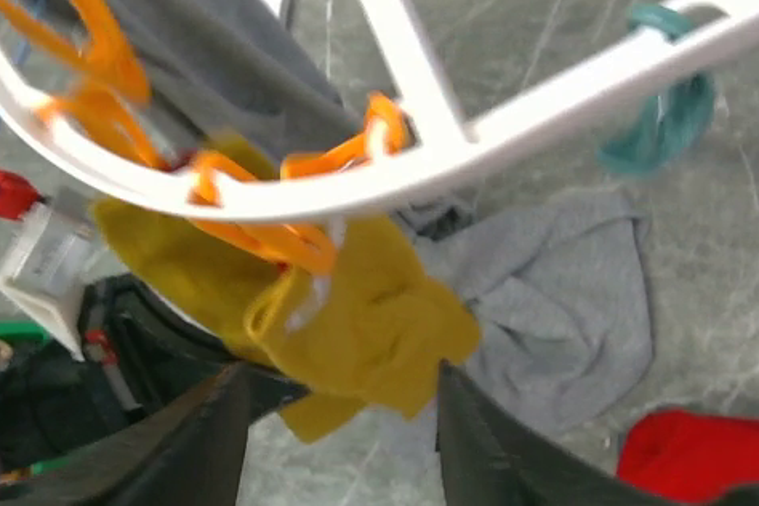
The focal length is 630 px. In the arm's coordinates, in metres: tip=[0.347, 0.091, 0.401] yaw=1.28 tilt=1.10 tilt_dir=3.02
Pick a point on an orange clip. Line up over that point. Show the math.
Orange clip: pixel (303, 245)
Spot straight below the gripper: (510, 408)
Gap right in the image: about -0.028 m
Gap up in the image: about 0.045 m
Image right, in the arm's axes = (cos(yaw), sin(yaw)) = (cos(1.28), sin(1.28)) = (0.287, 0.958)
Image up, in the arm's axes = (-sin(yaw), cos(yaw)) = (-0.958, 0.287)
Move = gap right * image right + gap up * image up = -0.028 * (0.287, 0.958) + 0.045 * (-0.958, 0.287) = (-0.051, -0.014) m
Target = tip + move = (0.347, 0.091) + (-0.051, -0.014) = (0.296, 0.077) m
Distance to move = sqrt((-0.051)^2 + (-0.014)^2) = 0.053 m
Already lined up (within 0.02 m)? 0.053 >= 0.02, so no
